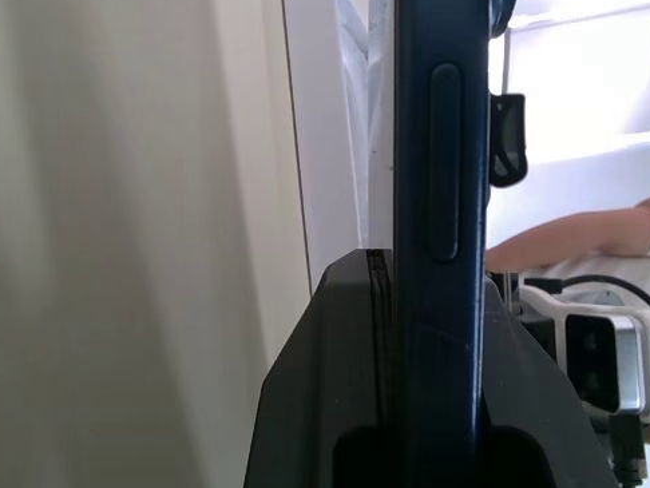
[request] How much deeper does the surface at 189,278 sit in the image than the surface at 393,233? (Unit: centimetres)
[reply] Just about 7.2 cm.
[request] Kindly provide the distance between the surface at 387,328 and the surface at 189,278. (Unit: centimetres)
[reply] approx 7.6 cm
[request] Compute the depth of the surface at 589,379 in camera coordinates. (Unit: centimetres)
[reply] 23.8 cm or so.
